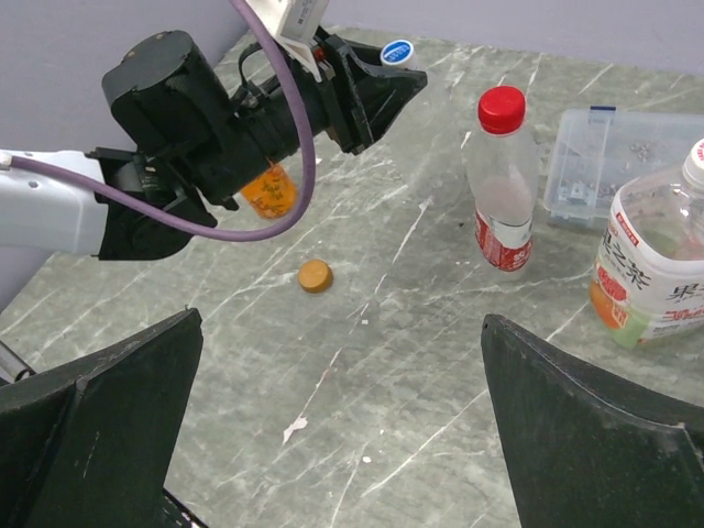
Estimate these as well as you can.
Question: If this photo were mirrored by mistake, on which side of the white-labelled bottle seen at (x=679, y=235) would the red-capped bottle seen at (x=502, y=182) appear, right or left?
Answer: right

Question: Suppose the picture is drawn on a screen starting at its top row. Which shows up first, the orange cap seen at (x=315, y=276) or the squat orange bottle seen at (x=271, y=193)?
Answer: the squat orange bottle

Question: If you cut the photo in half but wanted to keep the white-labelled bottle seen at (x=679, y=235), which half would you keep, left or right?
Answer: right

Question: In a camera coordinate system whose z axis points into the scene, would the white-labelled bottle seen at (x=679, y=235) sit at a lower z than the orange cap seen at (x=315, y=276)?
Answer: yes

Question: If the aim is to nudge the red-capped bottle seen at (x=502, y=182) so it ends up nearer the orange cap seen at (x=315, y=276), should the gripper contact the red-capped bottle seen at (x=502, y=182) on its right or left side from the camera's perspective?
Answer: right

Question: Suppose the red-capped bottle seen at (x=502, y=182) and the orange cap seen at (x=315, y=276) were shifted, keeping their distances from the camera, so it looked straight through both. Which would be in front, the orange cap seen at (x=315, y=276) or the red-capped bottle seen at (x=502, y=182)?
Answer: the red-capped bottle

